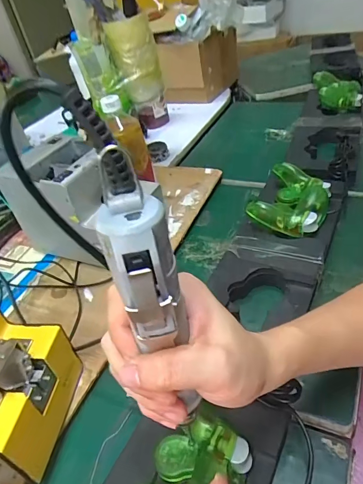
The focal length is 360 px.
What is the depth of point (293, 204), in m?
0.524
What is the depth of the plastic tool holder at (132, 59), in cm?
66.0
